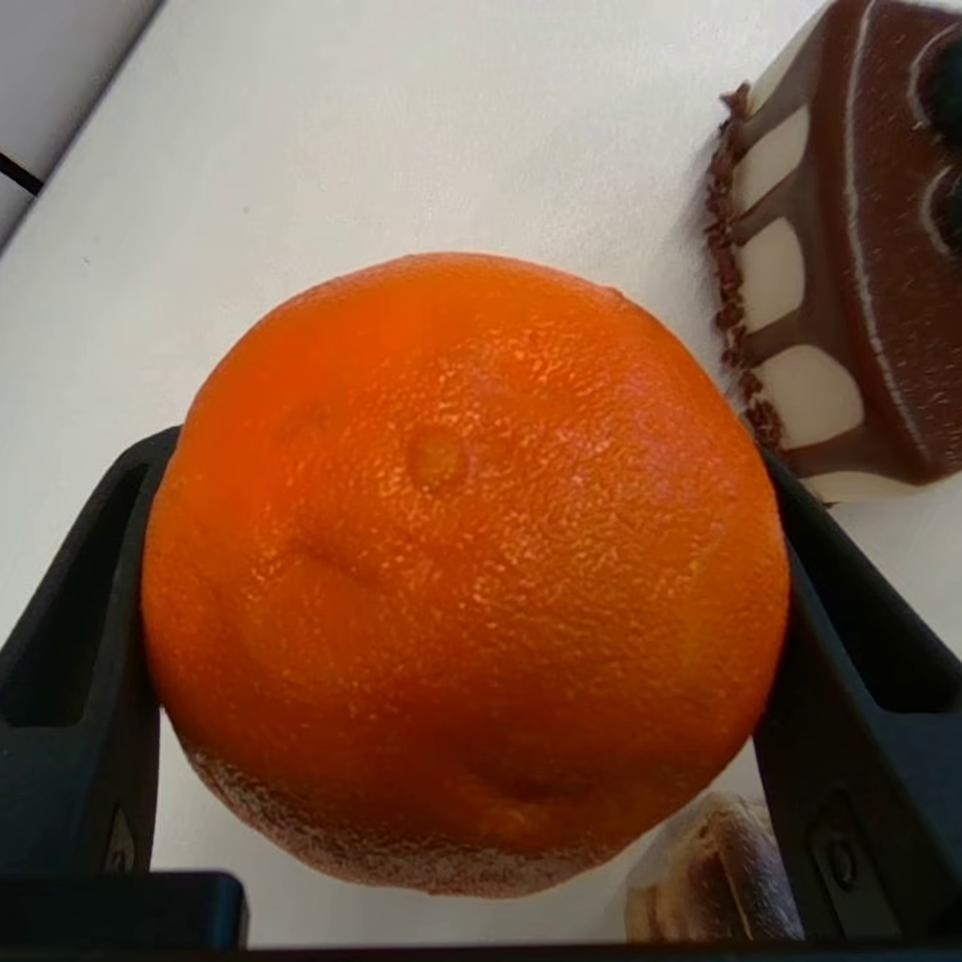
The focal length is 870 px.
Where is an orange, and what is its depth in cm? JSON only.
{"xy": [461, 576], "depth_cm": 7.1}
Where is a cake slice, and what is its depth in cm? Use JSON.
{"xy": [957, 254], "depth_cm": 11.5}
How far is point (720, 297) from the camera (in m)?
0.157
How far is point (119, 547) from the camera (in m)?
0.101
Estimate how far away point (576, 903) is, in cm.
16.4
